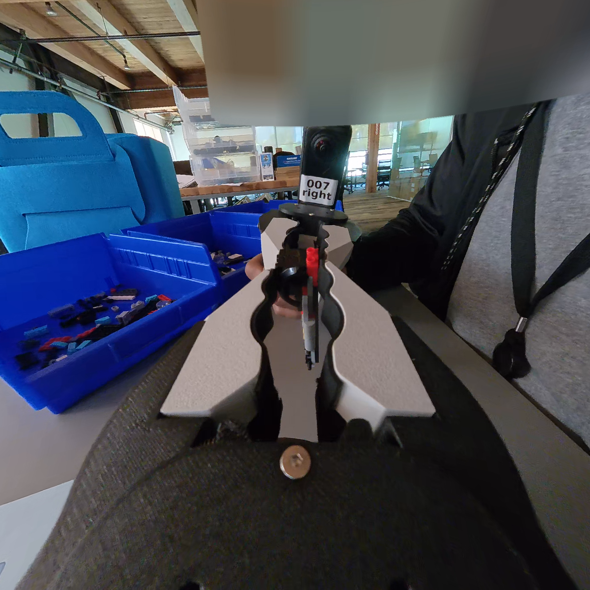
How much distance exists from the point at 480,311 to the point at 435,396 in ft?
0.820

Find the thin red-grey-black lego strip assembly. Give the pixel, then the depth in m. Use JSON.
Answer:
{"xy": [310, 314], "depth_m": 0.146}

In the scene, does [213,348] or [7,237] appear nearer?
[213,348]

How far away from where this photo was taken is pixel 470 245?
0.278 metres

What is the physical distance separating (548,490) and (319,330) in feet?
0.713

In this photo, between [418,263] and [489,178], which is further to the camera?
[418,263]

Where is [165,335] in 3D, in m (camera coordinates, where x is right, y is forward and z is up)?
(-0.151, 0.289, -0.047)

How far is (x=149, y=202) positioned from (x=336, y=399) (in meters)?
0.599

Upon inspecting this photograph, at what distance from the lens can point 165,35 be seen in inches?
144.93

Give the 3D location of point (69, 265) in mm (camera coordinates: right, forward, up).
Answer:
(-382, 420, 49)

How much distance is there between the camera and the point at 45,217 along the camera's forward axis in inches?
18.98

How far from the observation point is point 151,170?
19.97 inches

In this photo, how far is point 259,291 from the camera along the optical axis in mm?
110

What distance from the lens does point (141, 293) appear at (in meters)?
0.446

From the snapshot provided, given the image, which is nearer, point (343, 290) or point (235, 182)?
point (343, 290)

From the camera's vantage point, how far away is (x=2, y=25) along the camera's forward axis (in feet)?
12.139

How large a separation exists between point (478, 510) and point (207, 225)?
0.667 m

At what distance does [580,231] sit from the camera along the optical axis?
0.173m
